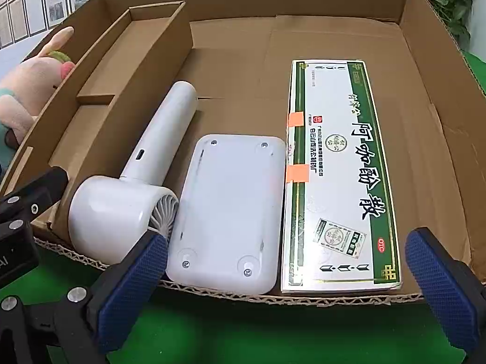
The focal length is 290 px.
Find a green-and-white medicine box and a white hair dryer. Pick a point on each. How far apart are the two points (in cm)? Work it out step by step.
Green-and-white medicine box: pixel (341, 169), depth ≈ 15.9 cm
White hair dryer: pixel (145, 160), depth ≈ 16.9 cm
Difference in the image plane ≈ 12.1 cm
Depth difference = 16.9 − 15.9 = 1.0 cm
Straight-line distance = √(difference in the image plane² + depth difference²) = √(12.1² + 1.0²) = 12.1 cm
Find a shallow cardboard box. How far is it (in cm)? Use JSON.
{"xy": [437, 49], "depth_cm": 22.1}
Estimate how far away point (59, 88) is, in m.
0.19
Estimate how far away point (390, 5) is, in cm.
31.3
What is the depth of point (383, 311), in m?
0.14
